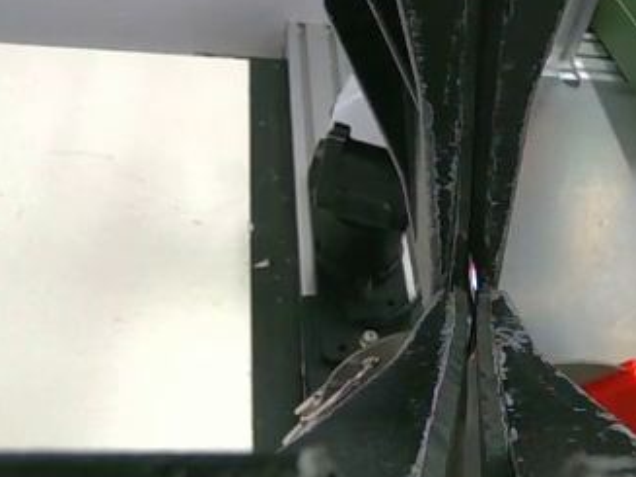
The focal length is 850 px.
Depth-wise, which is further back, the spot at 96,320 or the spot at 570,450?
the spot at 96,320
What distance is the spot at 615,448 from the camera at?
~7.7 centimetres
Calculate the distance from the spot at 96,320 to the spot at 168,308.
~4.7 centimetres
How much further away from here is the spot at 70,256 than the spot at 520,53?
~52.4 centimetres
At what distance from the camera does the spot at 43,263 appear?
~65.2 centimetres
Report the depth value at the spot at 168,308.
~63.5 centimetres
